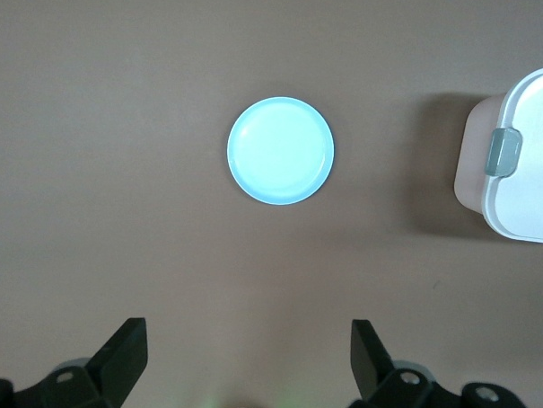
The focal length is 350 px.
Question: Is the empty light blue plate located at 280,152 at less than 300 millimetres from the camera? (yes/no)
Answer: No.

Question: Is the box located at 519,160 at less than 810 millimetres from the camera? (yes/no)
Answer: Yes.

Question: Is the spot at pixel 295,104 at less than 330 millimetres from the camera? (yes/no)
Answer: No.

Question: Is the spot at pixel 24,30 at less than 300 millimetres from the camera? (yes/no)
Answer: No.

Question: Is the spot at pixel 242,38 at less than 1000 millimetres from the camera? (yes/no)
Answer: Yes.

Question: Is the spot at pixel 30,207 at less than 1000 millimetres from the camera? (yes/no)
Answer: Yes.

Question: Not the pixel distance, the real one: how far is the empty light blue plate located at 280,152 from the box located at 519,160, in millimetres? Leave out the unit.
Answer: 353

